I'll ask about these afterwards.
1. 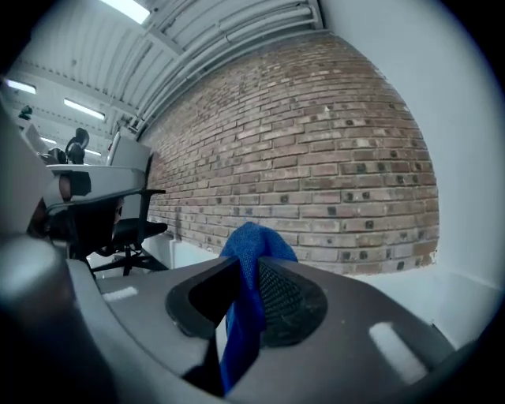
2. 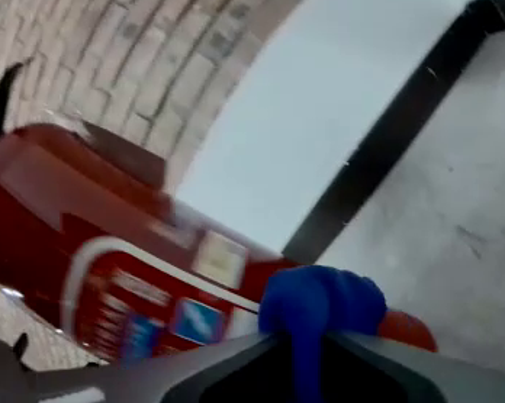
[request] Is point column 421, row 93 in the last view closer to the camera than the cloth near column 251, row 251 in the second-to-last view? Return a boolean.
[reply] false
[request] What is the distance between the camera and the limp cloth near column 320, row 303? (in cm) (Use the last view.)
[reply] 9.4 centimetres
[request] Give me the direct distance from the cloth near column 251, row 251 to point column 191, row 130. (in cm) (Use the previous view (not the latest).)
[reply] 120.6 centimetres
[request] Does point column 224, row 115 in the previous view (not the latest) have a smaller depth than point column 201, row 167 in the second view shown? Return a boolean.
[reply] false
